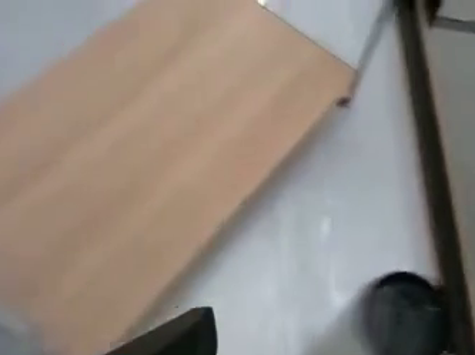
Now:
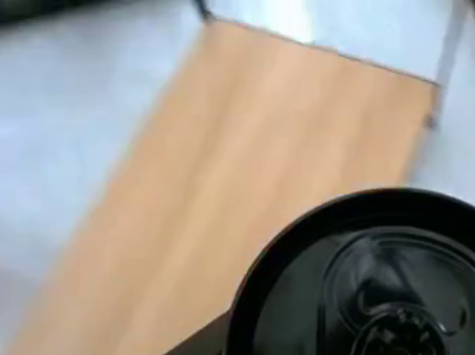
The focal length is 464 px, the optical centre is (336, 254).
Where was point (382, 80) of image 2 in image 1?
[315, 52]
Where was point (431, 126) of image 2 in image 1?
[343, 104]
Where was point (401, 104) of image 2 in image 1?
[324, 72]
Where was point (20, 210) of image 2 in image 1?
out of view
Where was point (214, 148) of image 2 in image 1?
[169, 55]
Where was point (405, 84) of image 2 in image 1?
[331, 60]
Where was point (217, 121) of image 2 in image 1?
[177, 37]
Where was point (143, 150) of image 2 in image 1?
[107, 36]
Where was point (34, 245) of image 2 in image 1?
out of view
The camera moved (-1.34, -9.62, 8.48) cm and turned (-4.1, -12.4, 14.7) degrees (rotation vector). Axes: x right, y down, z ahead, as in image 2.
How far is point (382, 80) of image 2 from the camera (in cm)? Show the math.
Match in image 1: (315, 52)
Lens distortion: small
Corrected for the turn = (315, 52) rotated by (4.1, 12.4, -14.7) degrees = (359, 11)
Disparity in y = 11 − 80 = -69 px
Pixels from centre = 11 − 254 = -243 px
Depth = (focal length × move down − pixels from centre × move ahead) ÷ disparity = (464 × (-9.62) − (-243) × 8.48) ÷ (-69) = (-4463.68 − (-2060.64)) ÷ (-69) = -2403.04 ÷ (-69) = 34.8 cm
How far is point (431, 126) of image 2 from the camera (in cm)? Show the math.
Match in image 1: (343, 104)
Lens distortion: small
Corrected for the turn = (343, 104) rotated by (4.1, 12.4, -14.7) degrees = (401, 54)
Disparity in y = 54 − 126 = -72 px
Pixels from centre = 54 − 254 = -200 px
Depth = (focal length × move down − pixels from centre × move ahead) ÷ disparity = (464 × (-9.62) − (-200) × 8.48) ÷ (-72) = (-4463.68 − (-1696)) ÷ (-72) = -2767.68 ÷ (-72) = 38.4 cm
